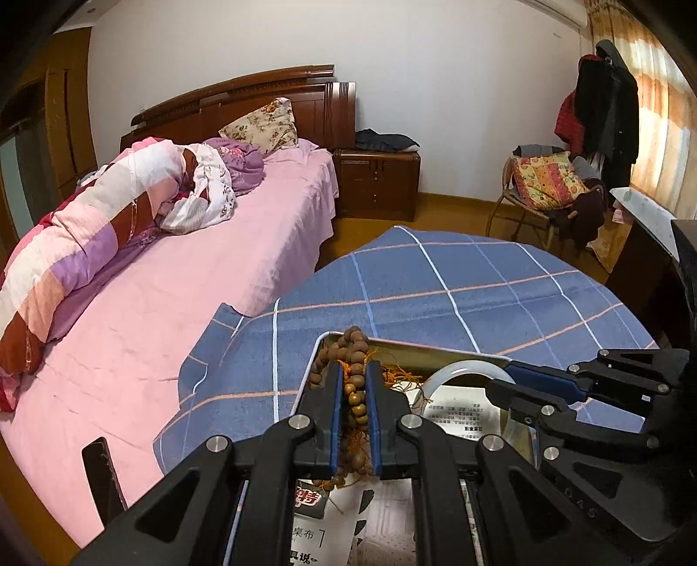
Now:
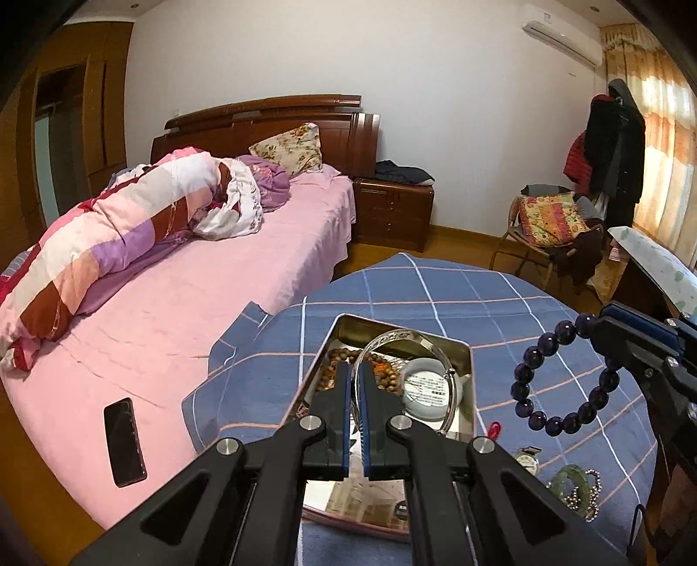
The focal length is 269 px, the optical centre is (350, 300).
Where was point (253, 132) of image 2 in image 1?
[222, 114]
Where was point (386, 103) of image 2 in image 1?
[363, 71]
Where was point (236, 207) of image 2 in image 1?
[204, 194]
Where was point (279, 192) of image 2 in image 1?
[252, 172]
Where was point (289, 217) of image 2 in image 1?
[264, 198]
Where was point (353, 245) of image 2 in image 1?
[339, 220]
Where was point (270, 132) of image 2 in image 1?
[239, 112]
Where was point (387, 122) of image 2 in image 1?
[364, 90]
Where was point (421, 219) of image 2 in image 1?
[409, 187]
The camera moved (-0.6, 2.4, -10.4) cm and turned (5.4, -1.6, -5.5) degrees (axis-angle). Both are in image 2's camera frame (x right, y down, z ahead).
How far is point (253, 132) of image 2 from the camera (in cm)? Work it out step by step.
Same point in image 1: (222, 114)
Lens distortion: too large to triangulate
Depth by eye ≈ 160.0 cm
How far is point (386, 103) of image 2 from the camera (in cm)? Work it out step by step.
Same point in image 1: (363, 71)
Lens distortion: too large to triangulate
Depth by eye ≈ 158.7 cm
